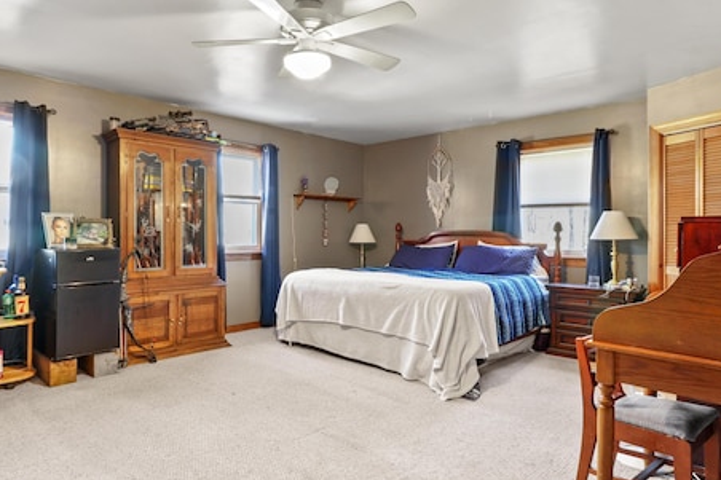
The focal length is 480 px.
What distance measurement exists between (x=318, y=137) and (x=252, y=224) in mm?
1541

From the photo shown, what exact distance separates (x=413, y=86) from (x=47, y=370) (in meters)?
3.83

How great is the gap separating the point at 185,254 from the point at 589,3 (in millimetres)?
3735

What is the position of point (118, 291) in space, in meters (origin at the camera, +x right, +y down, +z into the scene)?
(-2.00, 0.42, 3.75)

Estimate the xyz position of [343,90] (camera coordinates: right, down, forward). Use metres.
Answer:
(-0.17, -1.39, 4.39)

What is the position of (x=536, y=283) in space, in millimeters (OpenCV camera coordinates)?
(1697, 415, 4927)

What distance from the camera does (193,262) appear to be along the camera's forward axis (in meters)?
4.57

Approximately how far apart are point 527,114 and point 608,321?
4.10 meters

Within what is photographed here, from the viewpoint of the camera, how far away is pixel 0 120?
355 cm

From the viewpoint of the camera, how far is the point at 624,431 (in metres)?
2.03

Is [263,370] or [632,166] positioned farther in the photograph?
[632,166]

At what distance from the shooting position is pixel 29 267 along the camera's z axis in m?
3.62

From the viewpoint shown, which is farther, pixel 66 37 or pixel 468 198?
pixel 468 198

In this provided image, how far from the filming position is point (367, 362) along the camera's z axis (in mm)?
4213

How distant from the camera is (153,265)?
4.25 meters

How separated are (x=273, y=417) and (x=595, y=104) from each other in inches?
173

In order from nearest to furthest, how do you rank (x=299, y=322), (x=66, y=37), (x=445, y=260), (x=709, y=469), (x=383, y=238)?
(x=709, y=469) → (x=66, y=37) → (x=299, y=322) → (x=445, y=260) → (x=383, y=238)

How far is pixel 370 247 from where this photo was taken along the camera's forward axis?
706 cm

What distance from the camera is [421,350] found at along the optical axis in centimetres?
377

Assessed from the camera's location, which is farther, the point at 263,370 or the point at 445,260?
the point at 445,260

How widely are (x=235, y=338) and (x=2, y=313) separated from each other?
2.19m

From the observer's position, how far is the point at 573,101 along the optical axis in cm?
498

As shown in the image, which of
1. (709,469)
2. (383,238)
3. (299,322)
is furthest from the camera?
(383,238)
